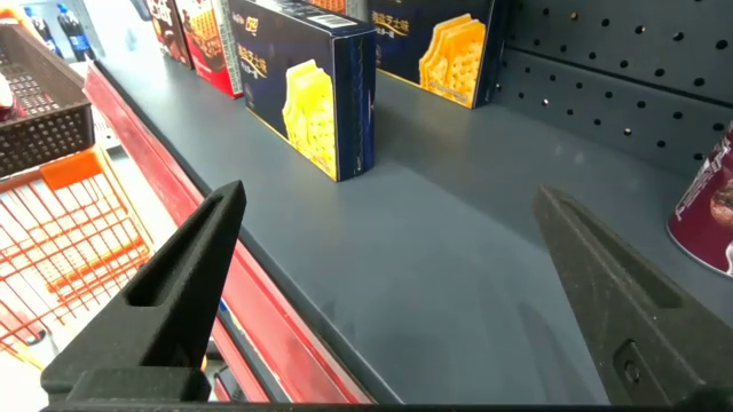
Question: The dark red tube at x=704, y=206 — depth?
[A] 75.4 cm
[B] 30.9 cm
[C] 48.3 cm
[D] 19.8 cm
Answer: [D]

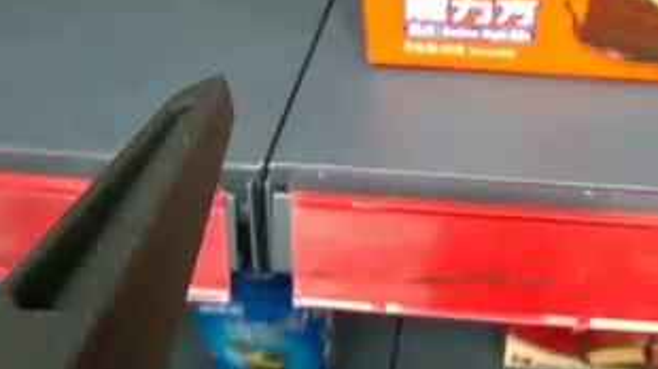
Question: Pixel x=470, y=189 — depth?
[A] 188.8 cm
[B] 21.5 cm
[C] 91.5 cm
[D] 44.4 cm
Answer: [B]

